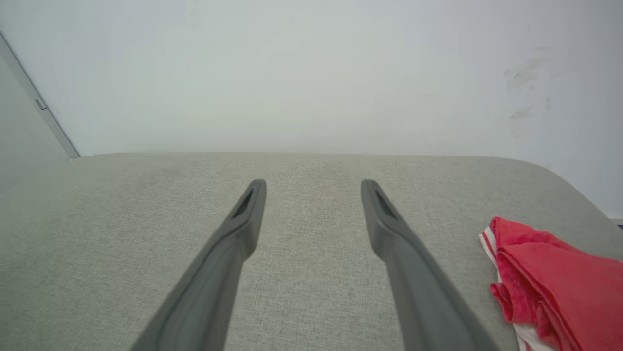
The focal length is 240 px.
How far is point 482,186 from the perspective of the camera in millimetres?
356

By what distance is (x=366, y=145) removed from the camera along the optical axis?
65.7 cm

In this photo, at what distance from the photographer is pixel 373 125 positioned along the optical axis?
0.624 metres

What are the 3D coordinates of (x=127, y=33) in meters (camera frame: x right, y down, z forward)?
(-0.482, -0.366, 0.607)

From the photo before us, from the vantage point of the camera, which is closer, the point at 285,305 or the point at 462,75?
the point at 285,305

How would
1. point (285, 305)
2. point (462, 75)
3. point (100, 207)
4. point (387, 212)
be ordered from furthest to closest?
point (462, 75) → point (100, 207) → point (285, 305) → point (387, 212)

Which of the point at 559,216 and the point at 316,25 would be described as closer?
the point at 559,216

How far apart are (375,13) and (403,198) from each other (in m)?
0.403

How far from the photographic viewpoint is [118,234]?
0.319m

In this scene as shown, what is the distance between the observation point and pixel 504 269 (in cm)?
21.4

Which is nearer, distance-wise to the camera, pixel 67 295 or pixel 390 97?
pixel 67 295

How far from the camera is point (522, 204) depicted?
12.65 inches

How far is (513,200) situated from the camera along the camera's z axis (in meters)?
0.327

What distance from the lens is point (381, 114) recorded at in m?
0.605

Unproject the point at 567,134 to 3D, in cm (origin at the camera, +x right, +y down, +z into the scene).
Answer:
(61.9, -9.1, 54.8)

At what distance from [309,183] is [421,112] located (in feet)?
1.236

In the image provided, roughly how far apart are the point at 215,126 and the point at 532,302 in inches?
29.29

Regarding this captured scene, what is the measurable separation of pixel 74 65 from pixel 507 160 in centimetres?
115.6

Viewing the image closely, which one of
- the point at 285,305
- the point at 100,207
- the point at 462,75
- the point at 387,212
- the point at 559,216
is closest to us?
the point at 387,212

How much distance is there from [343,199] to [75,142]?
1.088 metres

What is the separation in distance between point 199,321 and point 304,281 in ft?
0.670

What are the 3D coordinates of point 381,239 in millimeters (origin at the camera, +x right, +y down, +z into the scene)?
(24, 23, 82)

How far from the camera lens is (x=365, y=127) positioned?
0.632m
